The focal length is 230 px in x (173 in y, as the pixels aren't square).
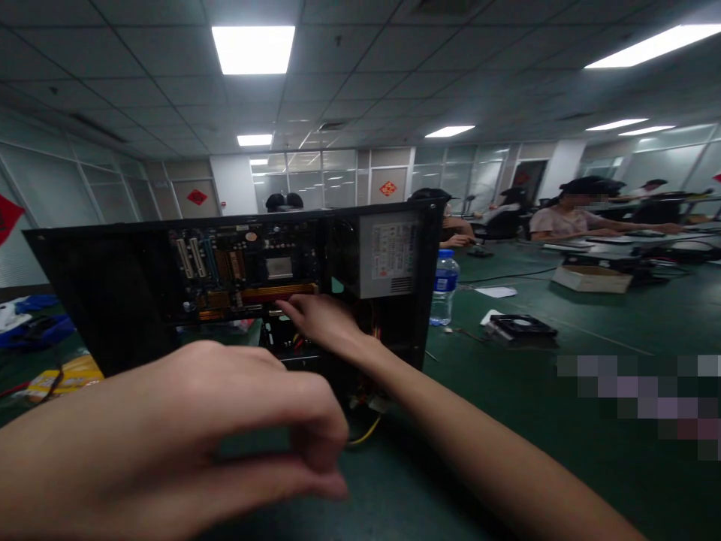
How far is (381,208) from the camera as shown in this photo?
0.871 feet

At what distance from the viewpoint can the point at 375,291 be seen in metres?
0.315

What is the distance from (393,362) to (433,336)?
0.343m

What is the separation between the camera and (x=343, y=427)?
90 mm

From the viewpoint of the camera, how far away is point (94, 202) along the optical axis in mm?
2463

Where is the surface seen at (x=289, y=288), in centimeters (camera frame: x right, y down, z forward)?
(-12.8, 4.3, 40.9)

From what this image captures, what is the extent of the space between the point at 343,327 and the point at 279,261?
186 mm

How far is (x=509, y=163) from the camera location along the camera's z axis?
9.192 m

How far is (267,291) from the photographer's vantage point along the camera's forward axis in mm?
390

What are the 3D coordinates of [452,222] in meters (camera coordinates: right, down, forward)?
(0.543, -0.409, 1.739)

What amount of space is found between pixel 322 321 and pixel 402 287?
11.7cm

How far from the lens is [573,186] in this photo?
2444 mm

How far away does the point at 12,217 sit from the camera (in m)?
1.403

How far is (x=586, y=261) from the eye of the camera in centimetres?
112.9

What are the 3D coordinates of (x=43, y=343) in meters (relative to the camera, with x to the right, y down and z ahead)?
(-0.680, 0.215, 0.331)

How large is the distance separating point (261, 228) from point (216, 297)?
0.593ft
